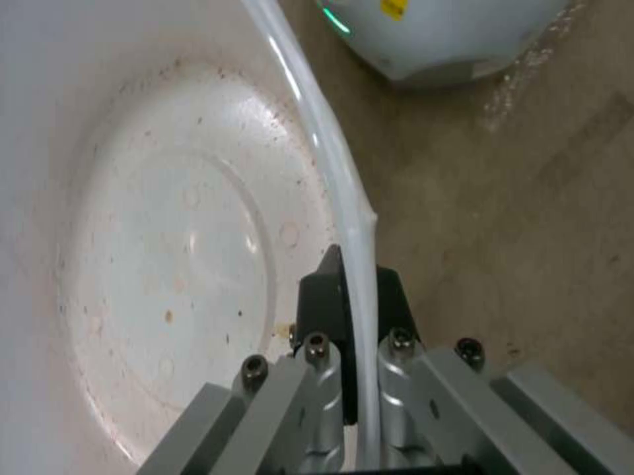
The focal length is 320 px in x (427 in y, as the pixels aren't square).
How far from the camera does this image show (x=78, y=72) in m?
0.17

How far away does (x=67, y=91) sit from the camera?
0.17m

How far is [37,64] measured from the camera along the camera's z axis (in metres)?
0.16

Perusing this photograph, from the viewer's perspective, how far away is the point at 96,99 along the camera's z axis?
0.18 meters

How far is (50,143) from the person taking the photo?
0.18m

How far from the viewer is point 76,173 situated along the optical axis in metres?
0.19
